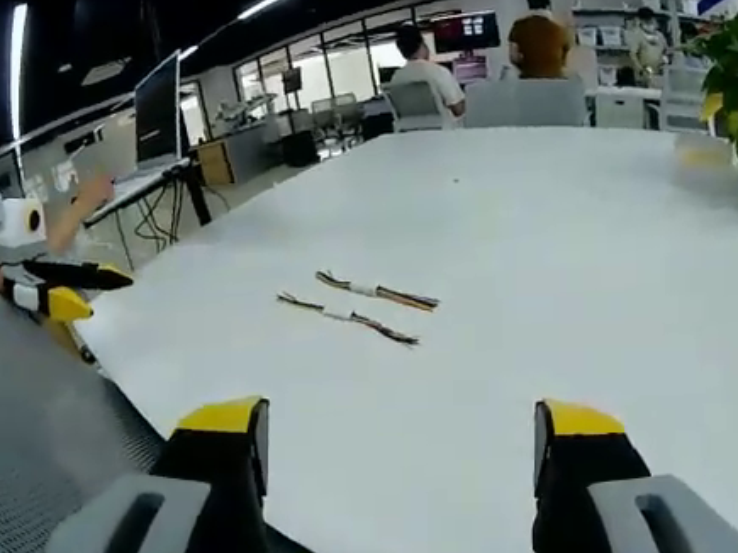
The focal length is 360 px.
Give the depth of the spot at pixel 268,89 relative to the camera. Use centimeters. 579.5
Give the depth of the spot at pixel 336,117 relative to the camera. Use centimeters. 522.9
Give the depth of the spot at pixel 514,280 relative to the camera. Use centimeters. 33.5
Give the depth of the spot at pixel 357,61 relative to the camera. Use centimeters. 540.8
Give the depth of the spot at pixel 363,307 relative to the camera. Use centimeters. 35.5
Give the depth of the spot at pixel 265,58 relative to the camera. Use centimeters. 555.9
